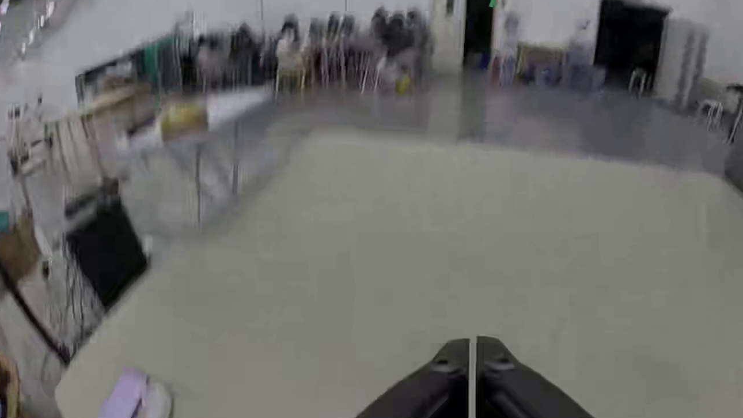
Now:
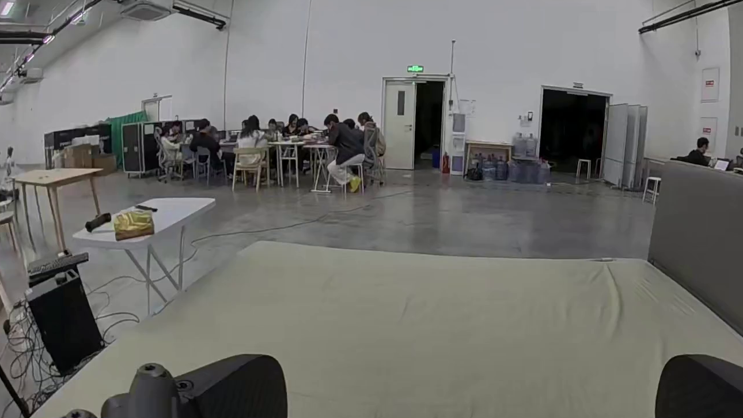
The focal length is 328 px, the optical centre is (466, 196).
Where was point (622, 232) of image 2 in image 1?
[679, 149]
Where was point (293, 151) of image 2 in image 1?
[339, 49]
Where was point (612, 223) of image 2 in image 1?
[668, 140]
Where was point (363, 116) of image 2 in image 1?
[412, 13]
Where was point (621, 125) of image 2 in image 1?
[680, 42]
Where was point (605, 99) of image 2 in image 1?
[664, 14]
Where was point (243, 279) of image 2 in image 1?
[309, 171]
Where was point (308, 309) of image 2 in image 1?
[389, 199]
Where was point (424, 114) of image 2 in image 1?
[472, 16]
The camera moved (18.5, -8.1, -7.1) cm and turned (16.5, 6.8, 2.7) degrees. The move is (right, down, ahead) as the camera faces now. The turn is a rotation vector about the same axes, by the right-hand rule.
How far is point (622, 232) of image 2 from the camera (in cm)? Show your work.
In image 1: (679, 149)
Lens distortion: too large to triangulate
Depth ~ 373.9 cm
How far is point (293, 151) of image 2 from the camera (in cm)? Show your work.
In image 1: (339, 49)
Lens distortion: too large to triangulate
Depth ~ 521.6 cm
